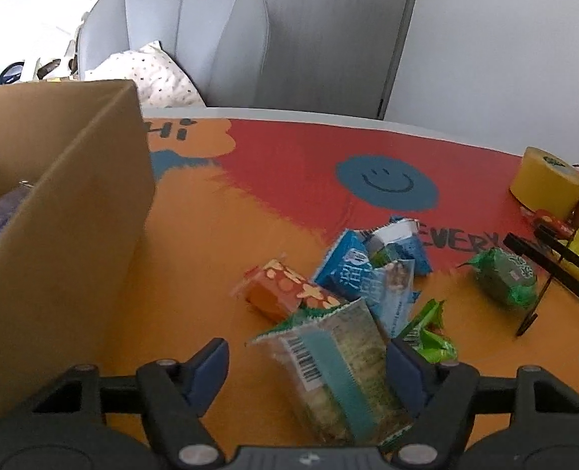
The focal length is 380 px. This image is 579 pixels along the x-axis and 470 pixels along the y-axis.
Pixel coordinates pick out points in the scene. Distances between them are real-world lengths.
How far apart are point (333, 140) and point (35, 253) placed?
0.319 m

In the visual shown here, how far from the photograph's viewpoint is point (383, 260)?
0.675ft

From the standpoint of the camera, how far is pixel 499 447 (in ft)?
0.173

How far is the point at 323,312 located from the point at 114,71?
78.5cm

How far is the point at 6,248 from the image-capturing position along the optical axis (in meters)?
0.086

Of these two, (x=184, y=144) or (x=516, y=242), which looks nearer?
(x=516, y=242)

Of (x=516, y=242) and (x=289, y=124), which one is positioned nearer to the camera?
(x=516, y=242)

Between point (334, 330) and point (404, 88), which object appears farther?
point (404, 88)

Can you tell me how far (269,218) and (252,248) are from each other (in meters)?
0.034

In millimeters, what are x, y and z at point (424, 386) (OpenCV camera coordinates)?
(39, 44, 97)

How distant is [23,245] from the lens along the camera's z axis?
94mm

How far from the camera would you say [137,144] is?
187mm

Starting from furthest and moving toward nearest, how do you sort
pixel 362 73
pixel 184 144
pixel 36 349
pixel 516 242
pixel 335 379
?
1. pixel 362 73
2. pixel 184 144
3. pixel 516 242
4. pixel 335 379
5. pixel 36 349

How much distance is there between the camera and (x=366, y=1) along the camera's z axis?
4.954 feet

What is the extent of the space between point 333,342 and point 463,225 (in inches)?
8.21

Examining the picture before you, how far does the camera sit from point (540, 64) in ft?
2.455

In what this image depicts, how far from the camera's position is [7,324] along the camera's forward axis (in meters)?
0.083

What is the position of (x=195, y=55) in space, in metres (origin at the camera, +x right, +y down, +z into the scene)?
(-0.235, -0.447, 0.832)

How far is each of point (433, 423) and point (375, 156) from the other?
12.57 inches

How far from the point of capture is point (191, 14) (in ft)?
2.587

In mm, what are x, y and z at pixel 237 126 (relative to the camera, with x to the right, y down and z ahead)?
(-54, -112, 373)

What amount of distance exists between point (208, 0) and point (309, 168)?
0.720 m

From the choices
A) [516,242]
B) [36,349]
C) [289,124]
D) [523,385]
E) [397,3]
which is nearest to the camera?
[523,385]
